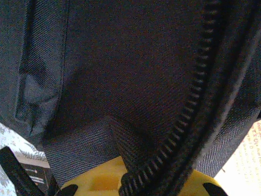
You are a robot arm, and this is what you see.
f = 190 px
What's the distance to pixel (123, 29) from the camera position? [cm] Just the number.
16.2

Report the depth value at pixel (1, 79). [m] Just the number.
0.200

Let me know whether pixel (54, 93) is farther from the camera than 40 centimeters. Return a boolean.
False

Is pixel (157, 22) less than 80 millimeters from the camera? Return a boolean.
False

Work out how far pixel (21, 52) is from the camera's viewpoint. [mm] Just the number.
181

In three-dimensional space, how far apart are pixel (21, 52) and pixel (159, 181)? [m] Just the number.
0.178

